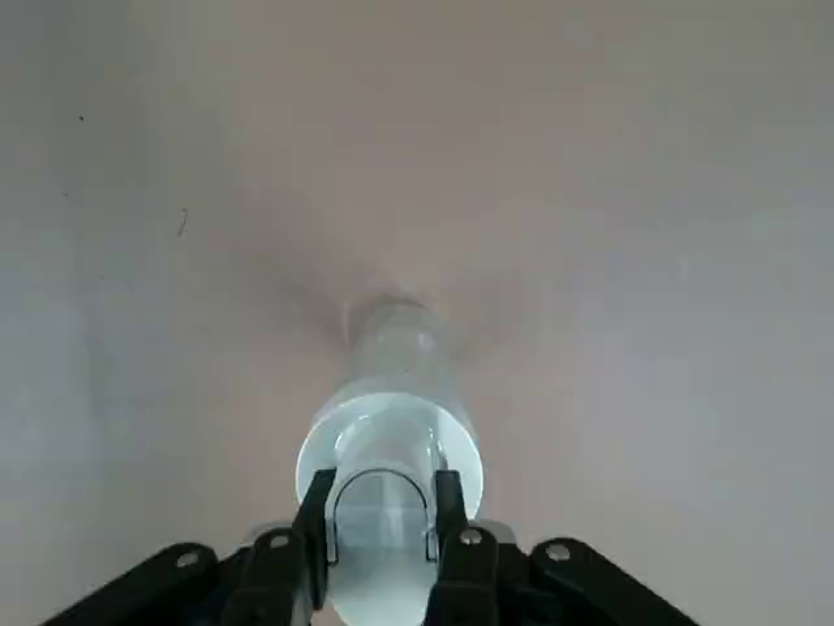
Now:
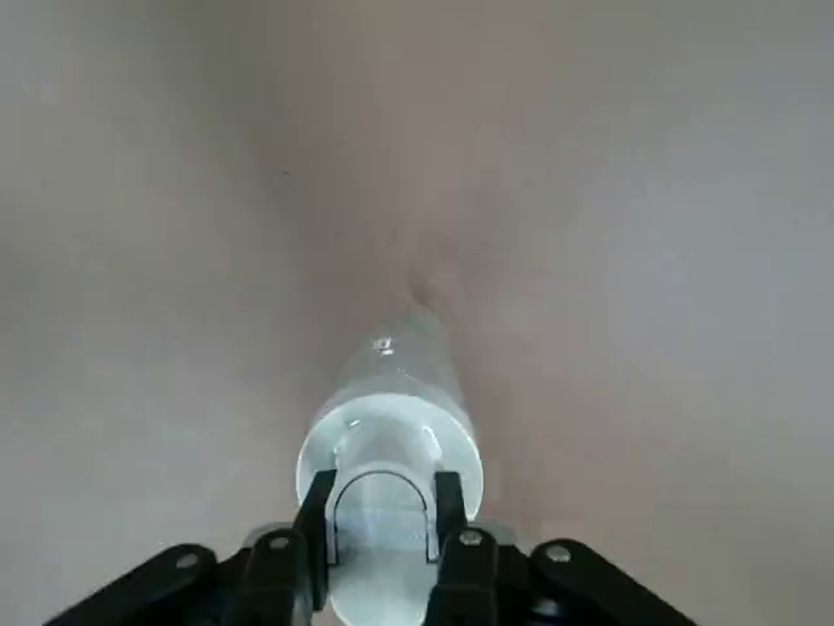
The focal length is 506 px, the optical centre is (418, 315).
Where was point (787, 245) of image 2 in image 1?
[604, 408]
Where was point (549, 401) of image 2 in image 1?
[289, 474]
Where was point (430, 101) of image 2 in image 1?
[262, 101]
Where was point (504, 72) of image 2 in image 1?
[354, 101]
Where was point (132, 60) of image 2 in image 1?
out of view
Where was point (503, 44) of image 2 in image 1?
[363, 71]
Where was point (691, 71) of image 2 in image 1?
[561, 180]
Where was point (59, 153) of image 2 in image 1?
out of view
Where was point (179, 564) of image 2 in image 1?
on the gripper
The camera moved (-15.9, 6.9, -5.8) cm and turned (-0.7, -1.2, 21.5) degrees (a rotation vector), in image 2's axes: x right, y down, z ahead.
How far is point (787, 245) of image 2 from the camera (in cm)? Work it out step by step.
In image 1: (604, 408)
Lens distortion: small
Corrected for the turn = (604, 408) rotated by (0.7, 1.2, -21.5) degrees = (636, 325)
Parallax in x = 636 - 787 = -151 px
Pixels from centre = 636 - 418 = 218 px
Depth = (focal length × move right - pixels from centre × move ahead) / parallax = (506 × (-15.9) - 218 × (-5.8)) / (-151) = (-8045.4 - (-1264.4)) / (-151) = -6781 / (-151) = 44.9 cm
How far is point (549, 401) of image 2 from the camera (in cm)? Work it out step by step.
In image 1: (289, 474)
Lens distortion: small
Corrected for the turn = (289, 474) rotated by (0.7, 1.2, -21.5) degrees = (366, 501)
Parallax in x = 366 - 549 = -183 px
Pixels from centre = 366 - 418 = -52 px
Depth = (focal length × move right - pixels from centre × move ahead) / parallax = (506 × (-15.9) - (-52) × (-5.8)) / (-183) = (-8045.4 - 301.6) / (-183) = -8347 / (-183) = 45.6 cm
